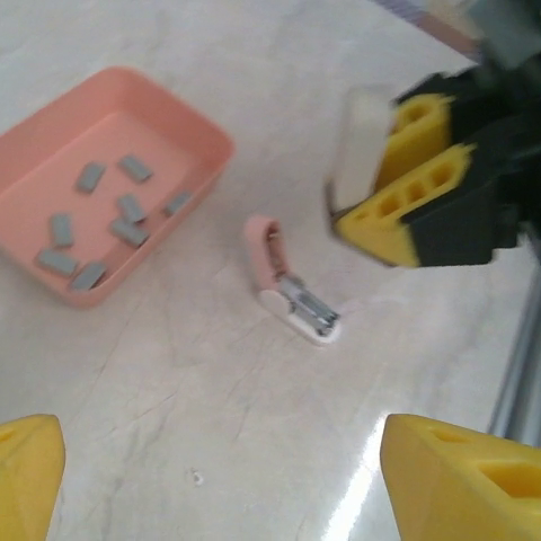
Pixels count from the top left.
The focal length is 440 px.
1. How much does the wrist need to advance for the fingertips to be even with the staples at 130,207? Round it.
That'd be 26 cm.
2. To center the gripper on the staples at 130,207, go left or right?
Left, no doubt.
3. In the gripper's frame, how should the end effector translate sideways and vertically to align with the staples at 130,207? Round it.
Move 7 cm to the left and 3 cm down.
